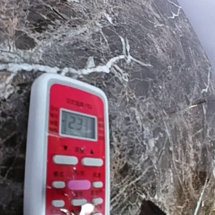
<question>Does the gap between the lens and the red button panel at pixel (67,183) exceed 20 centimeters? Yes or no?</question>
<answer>no</answer>
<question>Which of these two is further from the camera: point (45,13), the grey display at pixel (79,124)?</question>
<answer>point (45,13)</answer>
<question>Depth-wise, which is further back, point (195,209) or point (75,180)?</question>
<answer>point (195,209)</answer>
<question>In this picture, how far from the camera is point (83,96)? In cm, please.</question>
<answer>13.0 centimeters</answer>
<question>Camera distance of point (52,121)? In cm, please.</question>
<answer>10.9 centimeters</answer>
